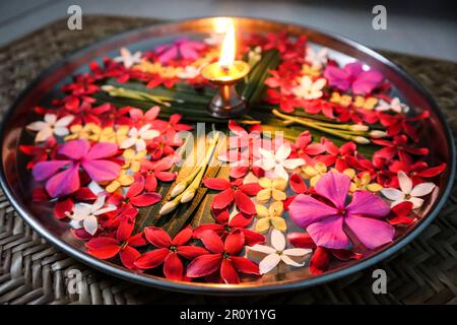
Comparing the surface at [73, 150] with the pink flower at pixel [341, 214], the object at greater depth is the surface at [73, 150].
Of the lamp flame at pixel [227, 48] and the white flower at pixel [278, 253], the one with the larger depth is the lamp flame.
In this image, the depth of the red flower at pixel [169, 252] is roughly two hundred eighty-six millimetres.
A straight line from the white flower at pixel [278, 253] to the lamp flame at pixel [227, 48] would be one hundred twenty-six millimetres long.
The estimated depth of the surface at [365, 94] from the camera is three hundred seventy-four millimetres.
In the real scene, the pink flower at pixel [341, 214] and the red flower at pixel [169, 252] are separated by eighty-one millimetres, point to point.
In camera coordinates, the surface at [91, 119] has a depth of three hundred sixty-seven millimetres.
